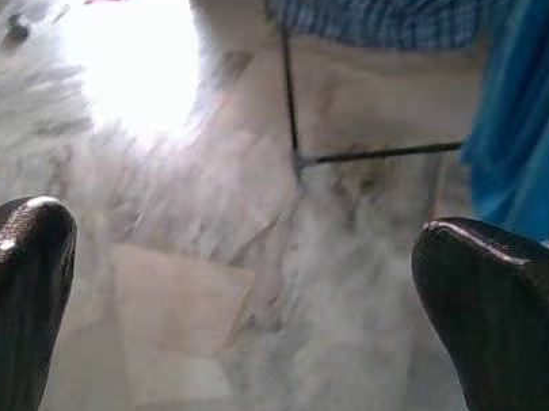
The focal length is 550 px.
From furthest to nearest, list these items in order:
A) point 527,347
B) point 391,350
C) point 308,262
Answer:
point 308,262 → point 391,350 → point 527,347

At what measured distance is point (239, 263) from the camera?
1041mm

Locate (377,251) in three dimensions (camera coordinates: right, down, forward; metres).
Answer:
(0.186, 0.085, 1.041)

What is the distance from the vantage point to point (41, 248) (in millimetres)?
79

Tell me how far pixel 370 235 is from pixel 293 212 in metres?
0.160

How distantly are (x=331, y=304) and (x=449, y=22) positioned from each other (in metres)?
0.521

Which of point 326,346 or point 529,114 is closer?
point 529,114

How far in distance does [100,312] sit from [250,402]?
0.322m

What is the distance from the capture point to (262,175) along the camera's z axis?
1219mm

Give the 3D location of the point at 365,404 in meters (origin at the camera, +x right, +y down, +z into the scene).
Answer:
(0.132, 0.294, 0.838)

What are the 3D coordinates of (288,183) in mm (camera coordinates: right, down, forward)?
(27, -45, 1194)

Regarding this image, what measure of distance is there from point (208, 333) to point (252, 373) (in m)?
0.107

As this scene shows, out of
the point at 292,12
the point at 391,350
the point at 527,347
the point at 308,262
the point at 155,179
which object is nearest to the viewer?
the point at 527,347

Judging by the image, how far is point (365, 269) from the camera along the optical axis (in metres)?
1.013

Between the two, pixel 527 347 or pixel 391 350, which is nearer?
pixel 527 347

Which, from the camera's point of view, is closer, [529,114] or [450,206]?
[529,114]

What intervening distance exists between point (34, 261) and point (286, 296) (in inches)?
36.28

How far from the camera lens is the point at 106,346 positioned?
0.929m

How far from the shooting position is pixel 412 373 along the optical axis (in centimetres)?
86.6

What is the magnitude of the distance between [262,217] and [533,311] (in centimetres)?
105.2

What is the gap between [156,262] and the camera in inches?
41.59

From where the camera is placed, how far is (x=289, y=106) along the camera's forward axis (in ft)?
3.768

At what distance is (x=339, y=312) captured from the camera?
0.950m
